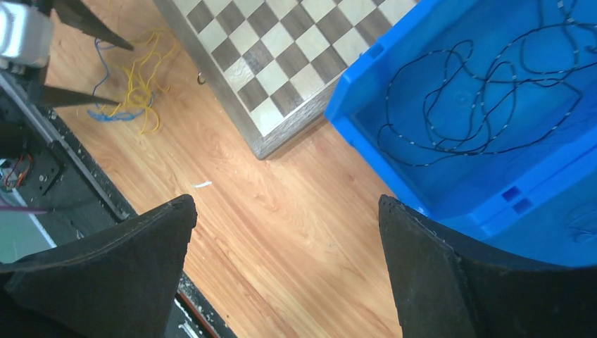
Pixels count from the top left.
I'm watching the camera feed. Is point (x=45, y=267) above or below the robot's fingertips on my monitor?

Below.

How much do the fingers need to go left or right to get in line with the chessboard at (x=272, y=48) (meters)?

Left: 0.021 meters.

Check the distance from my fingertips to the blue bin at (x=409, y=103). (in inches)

9.1 inches.

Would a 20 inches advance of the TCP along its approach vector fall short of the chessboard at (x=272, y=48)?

No.

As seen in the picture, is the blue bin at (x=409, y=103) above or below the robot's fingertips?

Above.

